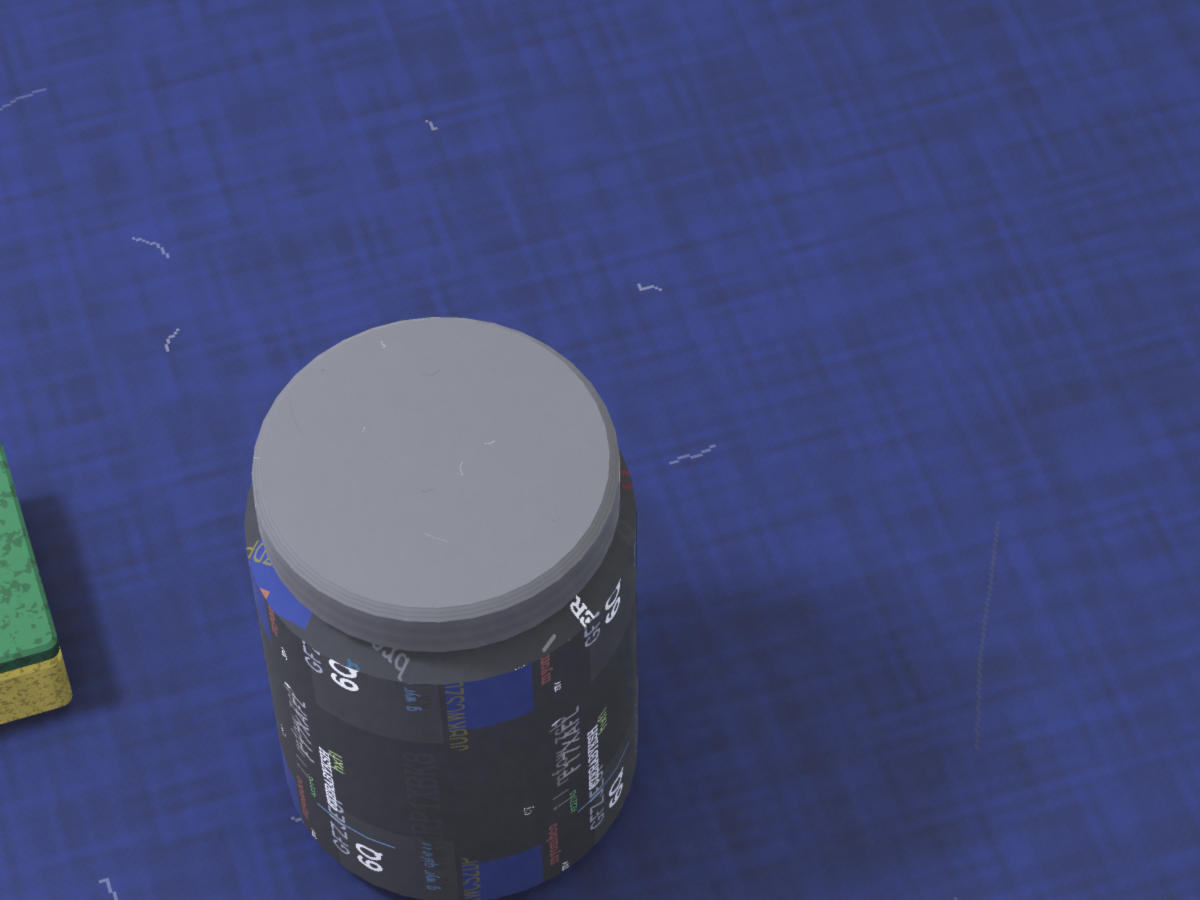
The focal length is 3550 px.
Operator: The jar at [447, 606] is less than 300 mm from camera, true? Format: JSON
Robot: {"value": false}
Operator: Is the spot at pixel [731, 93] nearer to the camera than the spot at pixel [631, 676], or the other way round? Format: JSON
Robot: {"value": "spot at pixel [631, 676]"}
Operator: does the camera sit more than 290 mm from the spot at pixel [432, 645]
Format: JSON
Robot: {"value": true}
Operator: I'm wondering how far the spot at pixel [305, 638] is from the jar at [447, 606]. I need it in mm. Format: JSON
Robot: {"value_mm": 35}
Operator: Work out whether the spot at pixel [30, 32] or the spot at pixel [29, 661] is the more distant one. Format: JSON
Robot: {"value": "spot at pixel [30, 32]"}
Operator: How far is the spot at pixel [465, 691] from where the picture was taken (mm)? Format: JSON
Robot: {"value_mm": 692}
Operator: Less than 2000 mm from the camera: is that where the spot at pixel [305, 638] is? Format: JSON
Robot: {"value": true}
